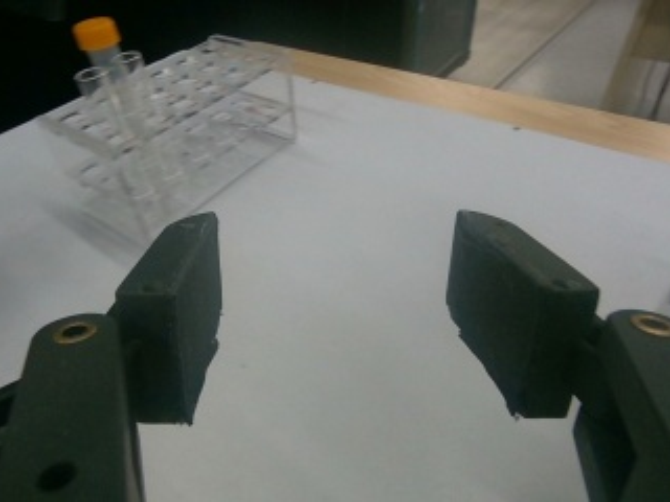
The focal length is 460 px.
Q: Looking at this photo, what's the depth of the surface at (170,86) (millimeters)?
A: Approximately 299 mm.
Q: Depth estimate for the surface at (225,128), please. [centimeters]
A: 33.1 cm.
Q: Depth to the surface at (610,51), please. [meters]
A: Estimated at 2.124 m.
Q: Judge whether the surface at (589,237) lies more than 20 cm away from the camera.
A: yes
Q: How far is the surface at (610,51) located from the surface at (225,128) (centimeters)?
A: It comes to 236.6 cm.
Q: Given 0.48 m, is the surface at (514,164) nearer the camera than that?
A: yes
